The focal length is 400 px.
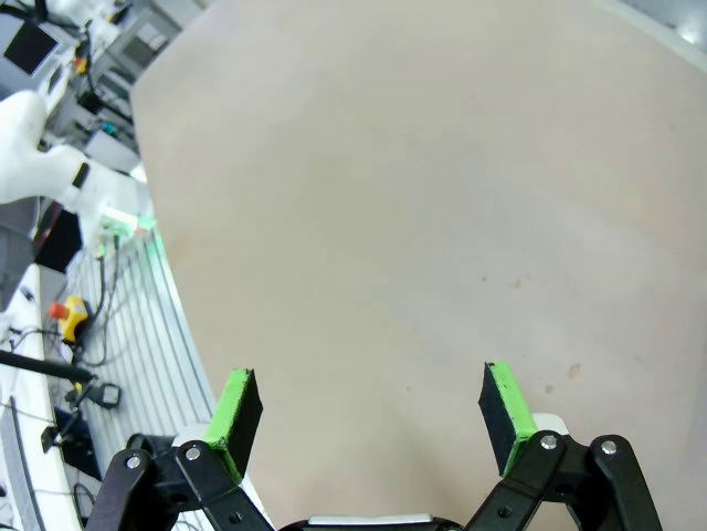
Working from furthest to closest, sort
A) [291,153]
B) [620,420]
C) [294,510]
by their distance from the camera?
[291,153] → [294,510] → [620,420]

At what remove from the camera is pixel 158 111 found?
2.170 ft

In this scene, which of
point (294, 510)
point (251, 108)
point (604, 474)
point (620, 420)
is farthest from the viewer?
point (251, 108)

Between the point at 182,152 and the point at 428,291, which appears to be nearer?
the point at 428,291

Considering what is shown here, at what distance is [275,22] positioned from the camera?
579 mm

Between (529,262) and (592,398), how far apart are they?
115 millimetres

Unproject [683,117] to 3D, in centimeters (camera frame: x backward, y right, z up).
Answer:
(-25.5, 30.2, 14.5)

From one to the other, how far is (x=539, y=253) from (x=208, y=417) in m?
0.52

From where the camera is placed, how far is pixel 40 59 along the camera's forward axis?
1.97 m

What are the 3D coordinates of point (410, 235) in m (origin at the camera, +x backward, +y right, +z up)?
(-0.348, 0.051, 0.036)

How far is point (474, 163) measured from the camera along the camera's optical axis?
34.0 centimetres

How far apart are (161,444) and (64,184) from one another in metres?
0.54

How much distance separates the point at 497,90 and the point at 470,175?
10.4cm

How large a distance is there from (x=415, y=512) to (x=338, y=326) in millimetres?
170

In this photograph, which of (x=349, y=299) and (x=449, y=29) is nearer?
(x=349, y=299)

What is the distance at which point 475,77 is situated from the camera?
0.37 metres

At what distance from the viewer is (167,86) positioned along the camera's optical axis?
2.244 feet

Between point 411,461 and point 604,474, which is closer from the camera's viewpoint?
point 604,474

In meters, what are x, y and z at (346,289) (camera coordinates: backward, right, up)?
(-0.360, -0.005, -0.011)

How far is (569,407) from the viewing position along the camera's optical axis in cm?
24.8

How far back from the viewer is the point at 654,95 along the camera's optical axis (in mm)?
273

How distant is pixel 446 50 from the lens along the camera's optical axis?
15.55 inches

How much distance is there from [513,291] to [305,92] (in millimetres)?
355
